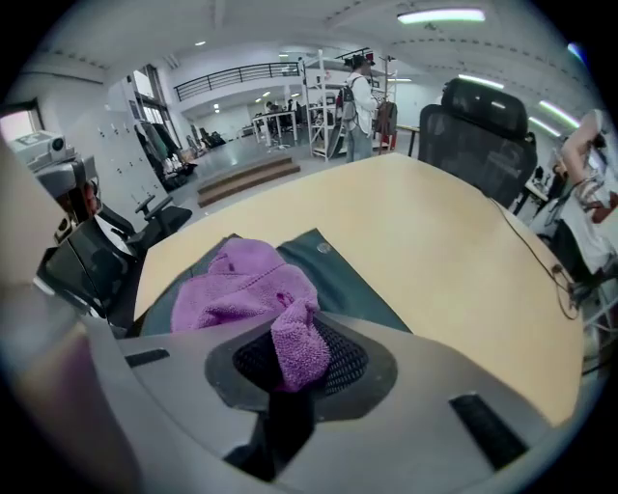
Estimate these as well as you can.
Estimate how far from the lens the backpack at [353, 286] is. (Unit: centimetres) I'd estimate 16.8 cm.
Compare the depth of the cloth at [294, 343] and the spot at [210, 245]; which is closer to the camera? Should be the cloth at [294, 343].
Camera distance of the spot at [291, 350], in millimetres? The camera is 76 mm from the spot at [291, 350].
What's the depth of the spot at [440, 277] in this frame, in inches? It's 6.5 in away.
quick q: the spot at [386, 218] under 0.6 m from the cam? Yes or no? Yes.
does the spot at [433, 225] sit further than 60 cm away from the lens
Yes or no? No.
